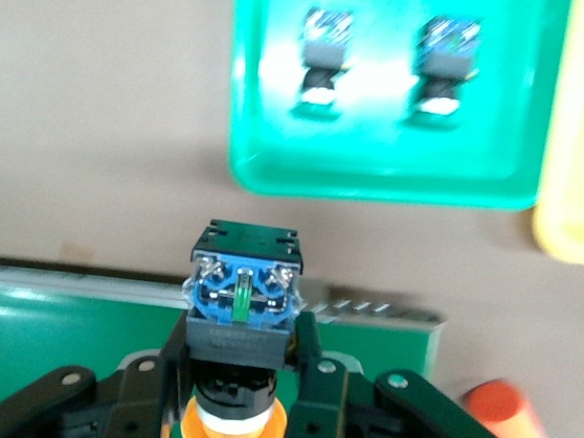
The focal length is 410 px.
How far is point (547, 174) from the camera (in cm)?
30.2
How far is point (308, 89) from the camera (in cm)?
29.6
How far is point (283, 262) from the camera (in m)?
0.129
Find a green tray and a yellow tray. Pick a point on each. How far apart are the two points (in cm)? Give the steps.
Green tray: at (356, 151), depth ≈ 33.2 cm
Yellow tray: at (573, 208), depth ≈ 33.3 cm
Difference across the image ≈ 18.7 cm
Depth difference = 33.3 - 33.2 = 0.1 cm
Distance = √(difference across the image² + depth difference²) = √(18.7² + 0.1²) = 18.7 cm
